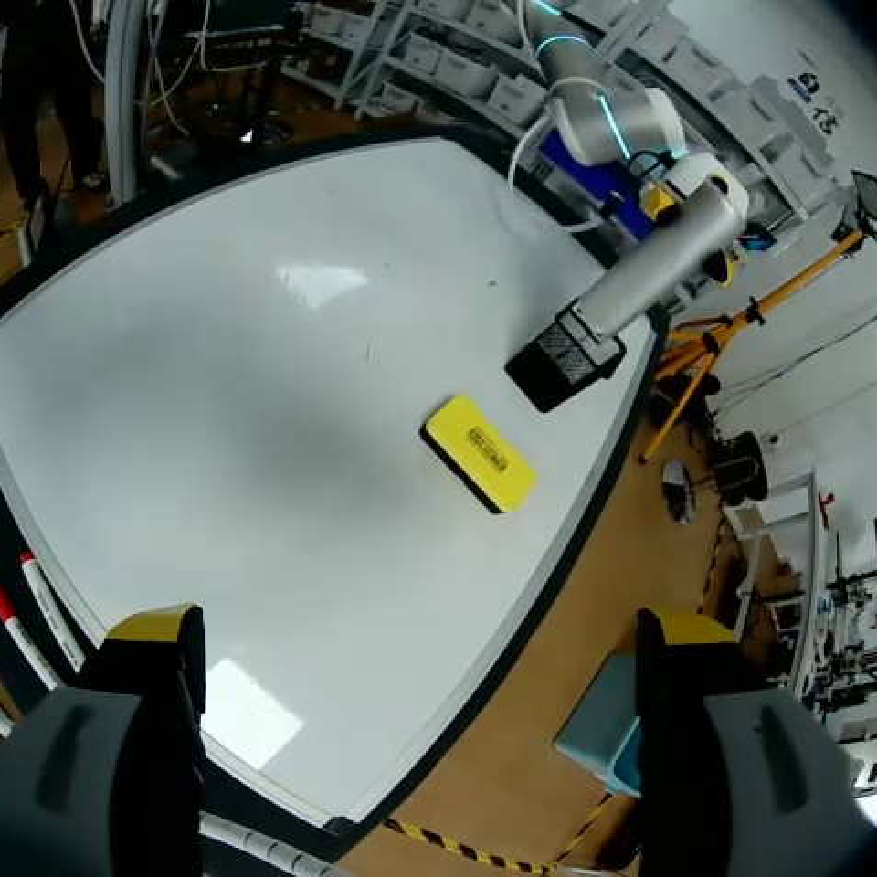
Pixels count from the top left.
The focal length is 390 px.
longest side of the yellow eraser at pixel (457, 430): 10.9 centimetres
